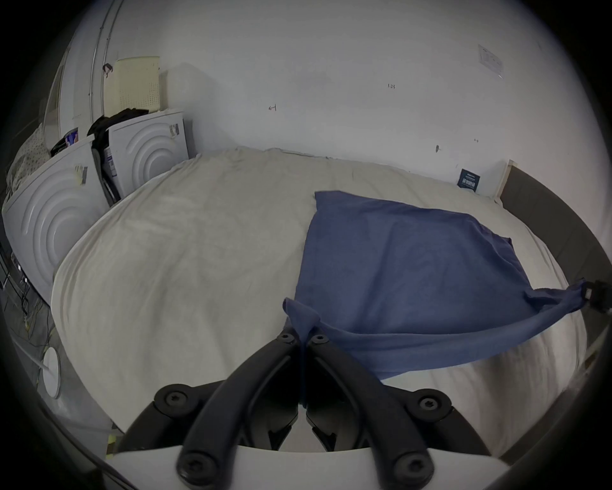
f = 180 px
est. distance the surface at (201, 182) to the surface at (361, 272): 573 mm
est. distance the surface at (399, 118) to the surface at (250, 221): 986 mm
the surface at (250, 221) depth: 362 mm
